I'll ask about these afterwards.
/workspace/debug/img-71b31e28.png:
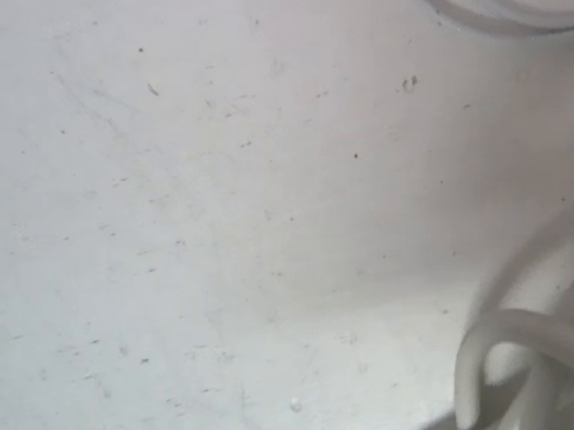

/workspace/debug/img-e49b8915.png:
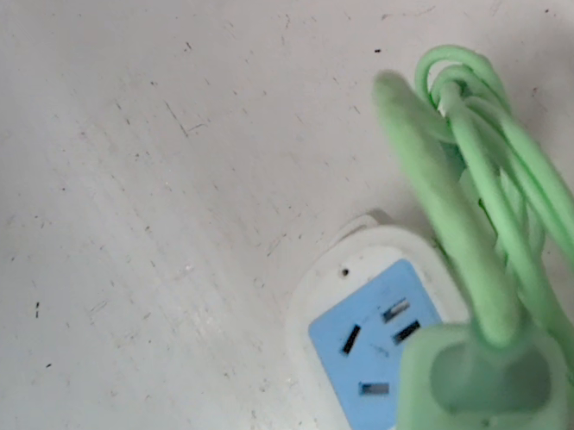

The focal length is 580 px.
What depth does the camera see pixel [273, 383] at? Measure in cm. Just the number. 20.8
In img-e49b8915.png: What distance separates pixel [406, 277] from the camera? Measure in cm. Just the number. 16.4
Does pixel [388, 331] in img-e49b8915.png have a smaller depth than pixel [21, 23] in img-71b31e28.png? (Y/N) Y
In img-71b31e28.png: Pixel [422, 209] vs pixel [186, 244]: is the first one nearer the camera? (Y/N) Y
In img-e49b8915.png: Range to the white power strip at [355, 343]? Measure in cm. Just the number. 16.7
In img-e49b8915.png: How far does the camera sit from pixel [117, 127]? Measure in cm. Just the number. 25.4
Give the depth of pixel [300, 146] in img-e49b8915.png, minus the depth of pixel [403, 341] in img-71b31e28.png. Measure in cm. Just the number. 6.6
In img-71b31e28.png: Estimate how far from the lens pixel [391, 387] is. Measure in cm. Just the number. 15.4
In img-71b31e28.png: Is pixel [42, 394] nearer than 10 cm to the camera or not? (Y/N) N
